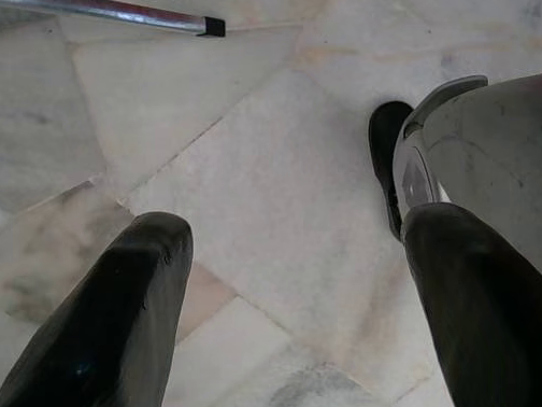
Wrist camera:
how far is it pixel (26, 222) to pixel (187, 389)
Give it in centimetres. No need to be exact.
38 cm
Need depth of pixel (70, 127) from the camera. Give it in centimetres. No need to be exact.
66 cm
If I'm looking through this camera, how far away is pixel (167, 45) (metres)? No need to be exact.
0.61 m
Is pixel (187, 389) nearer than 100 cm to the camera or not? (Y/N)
Y
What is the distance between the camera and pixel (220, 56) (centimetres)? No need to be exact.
60 cm
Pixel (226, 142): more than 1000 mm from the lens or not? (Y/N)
N
